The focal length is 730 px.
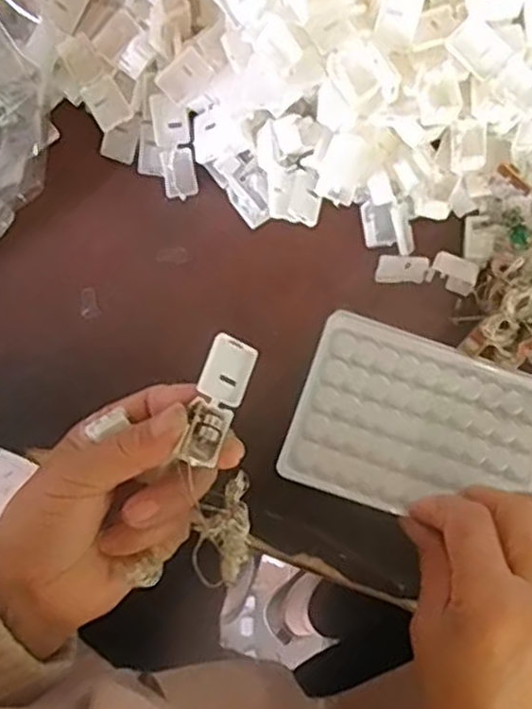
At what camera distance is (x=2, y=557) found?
307 mm

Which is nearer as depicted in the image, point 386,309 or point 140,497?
point 140,497

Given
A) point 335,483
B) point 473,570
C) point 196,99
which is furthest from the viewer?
point 196,99

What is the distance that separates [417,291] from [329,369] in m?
0.076

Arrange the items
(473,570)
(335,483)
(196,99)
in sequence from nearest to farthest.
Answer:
1. (473,570)
2. (335,483)
3. (196,99)

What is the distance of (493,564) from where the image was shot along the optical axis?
292 mm

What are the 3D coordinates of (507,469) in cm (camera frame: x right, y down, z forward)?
(12.3, 5.9, 37.0)

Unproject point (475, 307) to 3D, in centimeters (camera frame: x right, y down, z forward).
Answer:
(11.5, -2.6, 40.5)

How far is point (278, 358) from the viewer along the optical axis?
16.73 inches

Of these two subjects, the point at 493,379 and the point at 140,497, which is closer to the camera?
the point at 140,497

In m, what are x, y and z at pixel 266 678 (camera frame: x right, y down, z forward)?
(0.000, 0.193, 0.428)

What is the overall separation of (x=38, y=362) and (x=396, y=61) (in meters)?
0.247

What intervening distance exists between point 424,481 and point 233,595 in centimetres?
55.1

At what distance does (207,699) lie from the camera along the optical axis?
0.418m

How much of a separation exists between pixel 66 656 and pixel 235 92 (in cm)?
28.9

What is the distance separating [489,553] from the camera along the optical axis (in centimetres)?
29.4

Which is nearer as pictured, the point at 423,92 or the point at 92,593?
the point at 92,593

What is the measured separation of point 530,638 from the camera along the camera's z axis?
28.1 cm

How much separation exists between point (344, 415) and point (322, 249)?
102mm

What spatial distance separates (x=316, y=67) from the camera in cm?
37.6

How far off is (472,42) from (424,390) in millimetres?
172

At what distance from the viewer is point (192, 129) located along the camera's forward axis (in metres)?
0.417

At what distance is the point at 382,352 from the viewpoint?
0.391m
